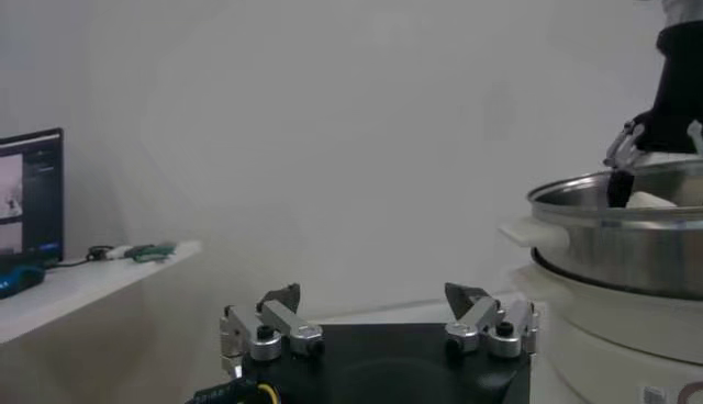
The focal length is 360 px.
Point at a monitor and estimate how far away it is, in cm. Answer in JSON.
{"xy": [30, 195], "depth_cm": 64.7}
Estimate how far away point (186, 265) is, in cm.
75.8
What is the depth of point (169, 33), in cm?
70.0
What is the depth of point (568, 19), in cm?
62.3
